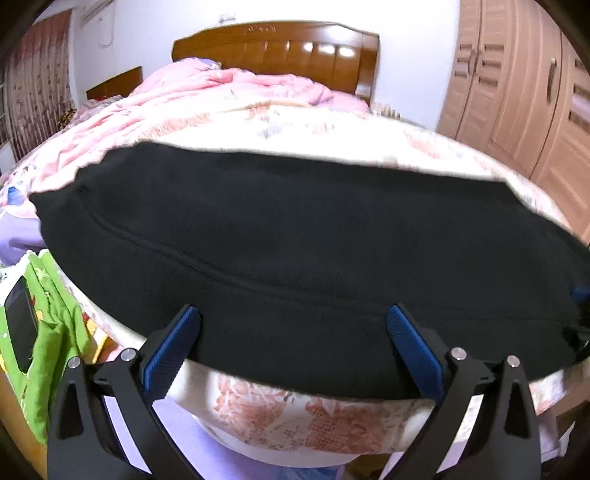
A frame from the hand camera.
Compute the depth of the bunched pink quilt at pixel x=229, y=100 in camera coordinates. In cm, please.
45.1 cm or so.

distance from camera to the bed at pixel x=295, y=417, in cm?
That's 9.2 cm.

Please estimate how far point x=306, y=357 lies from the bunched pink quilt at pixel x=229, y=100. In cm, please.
It's about 55.2 cm.

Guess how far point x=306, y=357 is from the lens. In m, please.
That's 0.104 m.

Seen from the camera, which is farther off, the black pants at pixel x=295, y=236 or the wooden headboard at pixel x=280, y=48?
The wooden headboard is deeper.

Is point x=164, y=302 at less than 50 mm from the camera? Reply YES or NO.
NO

